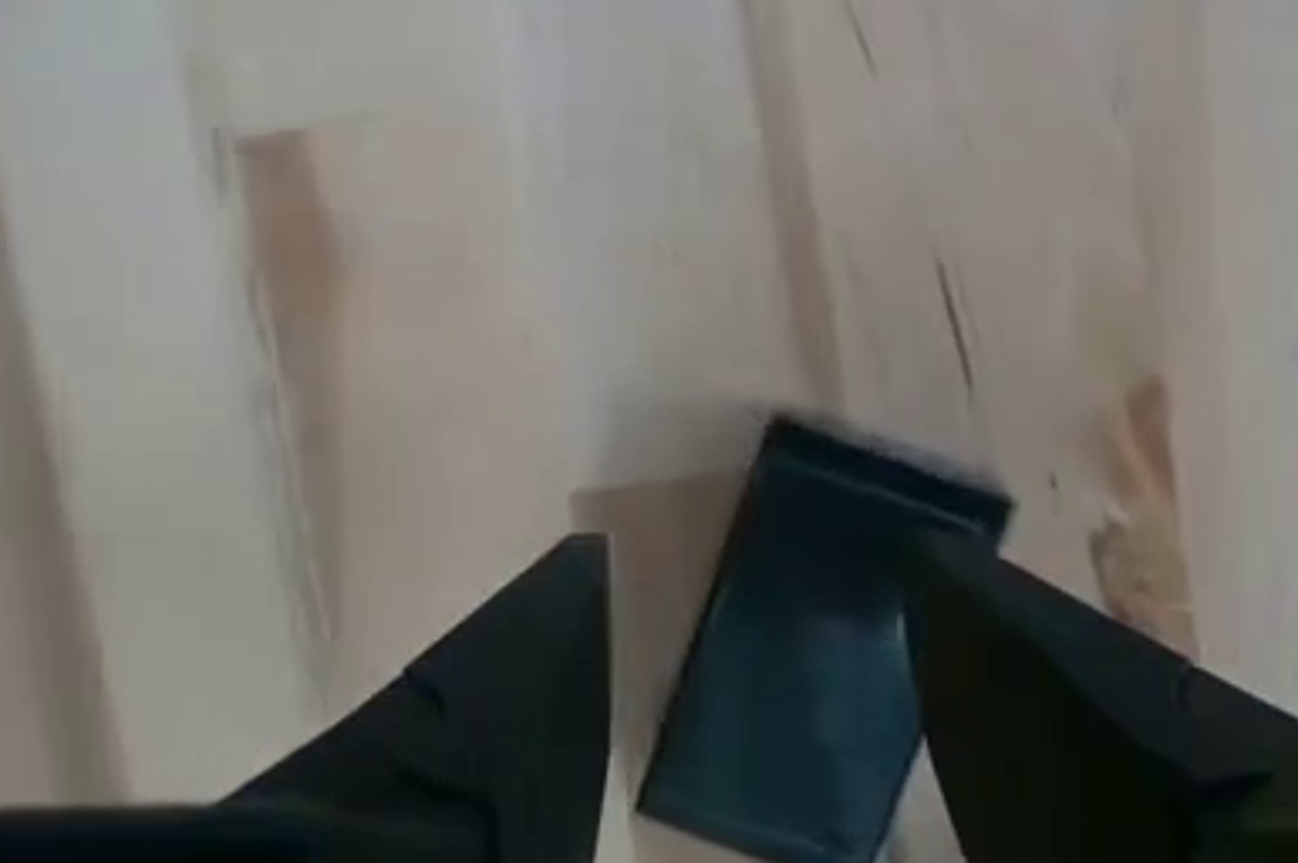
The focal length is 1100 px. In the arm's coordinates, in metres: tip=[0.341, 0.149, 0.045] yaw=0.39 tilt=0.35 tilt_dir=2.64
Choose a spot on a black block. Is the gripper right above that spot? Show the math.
Black block: pixel (807, 662)
Spot straight below the gripper: (823, 495)
Gap right in the image ≈ -0.002 m
Gap up in the image ≈ -0.023 m
Image right, in the arm's axes = (cos(yaw), sin(yaw)) = (cos(0.39), sin(0.39)) = (0.925, 0.380)
Image up, in the arm's axes = (-sin(yaw), cos(yaw)) = (-0.380, 0.925)
Move = gap right * image right + gap up * image up = -0.002 * (0.925, 0.380) + (-0.023) * (-0.380, 0.925) = (0.007, -0.022) m
Target = tip + move = (0.341, 0.149) + (0.007, -0.022) = (0.348, 0.127) m
Distance to move = sqrt(0.007^2 + (-0.022)^2) = 0.023 m
Lined up (within 0.02 m)? 0.023 >= 0.02, so no
